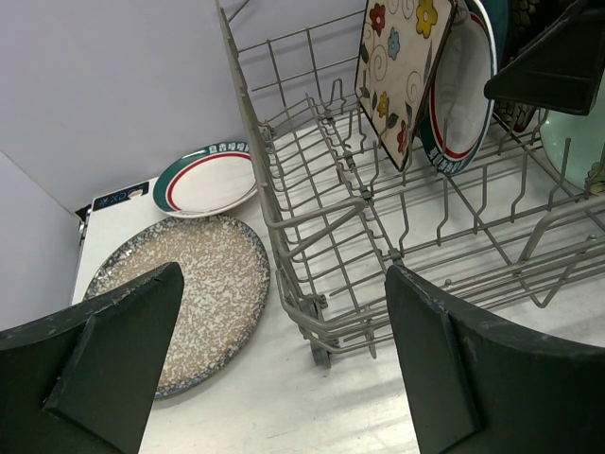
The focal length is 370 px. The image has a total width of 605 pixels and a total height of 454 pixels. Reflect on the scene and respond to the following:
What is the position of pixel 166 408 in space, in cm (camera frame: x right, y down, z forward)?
(-14.7, 20.3, 42.0)

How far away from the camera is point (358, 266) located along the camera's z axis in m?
0.473

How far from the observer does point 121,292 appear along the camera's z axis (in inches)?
4.22

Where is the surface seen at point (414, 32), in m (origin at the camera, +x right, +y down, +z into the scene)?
(0.135, -0.223, 0.415)

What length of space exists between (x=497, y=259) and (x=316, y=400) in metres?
0.263

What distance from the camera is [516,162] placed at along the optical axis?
1.670 ft

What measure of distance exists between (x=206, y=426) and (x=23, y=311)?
0.323 m

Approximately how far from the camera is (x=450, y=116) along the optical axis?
0.418m

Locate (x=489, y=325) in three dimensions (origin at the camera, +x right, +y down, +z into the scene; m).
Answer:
(0.044, 0.021, 0.083)

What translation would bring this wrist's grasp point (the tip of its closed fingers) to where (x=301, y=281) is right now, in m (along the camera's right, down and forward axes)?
(0.013, 0.048, 0.322)

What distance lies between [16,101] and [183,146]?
0.806 feet

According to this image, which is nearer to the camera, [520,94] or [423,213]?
[520,94]

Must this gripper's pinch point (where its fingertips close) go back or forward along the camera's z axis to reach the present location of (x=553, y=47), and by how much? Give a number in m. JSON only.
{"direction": "forward", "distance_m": 0.110}

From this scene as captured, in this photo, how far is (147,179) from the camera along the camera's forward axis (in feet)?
2.276

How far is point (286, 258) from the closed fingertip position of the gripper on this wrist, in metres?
0.159

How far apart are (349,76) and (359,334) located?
432 mm

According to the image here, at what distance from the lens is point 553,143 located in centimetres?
44.8

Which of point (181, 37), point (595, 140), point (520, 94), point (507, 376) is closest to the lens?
point (507, 376)

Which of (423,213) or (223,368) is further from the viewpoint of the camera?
(423,213)

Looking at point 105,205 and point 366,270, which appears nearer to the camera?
point 366,270

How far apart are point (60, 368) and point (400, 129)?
1.539 feet

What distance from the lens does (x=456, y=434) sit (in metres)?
0.083

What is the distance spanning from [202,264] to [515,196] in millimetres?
430

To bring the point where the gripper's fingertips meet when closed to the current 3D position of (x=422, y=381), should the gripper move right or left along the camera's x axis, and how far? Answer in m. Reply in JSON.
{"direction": "right", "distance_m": 0.042}

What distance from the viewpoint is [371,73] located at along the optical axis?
544 millimetres

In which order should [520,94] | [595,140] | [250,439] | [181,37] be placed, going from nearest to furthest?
[520,94] < [250,439] < [595,140] < [181,37]

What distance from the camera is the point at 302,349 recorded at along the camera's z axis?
1.390ft
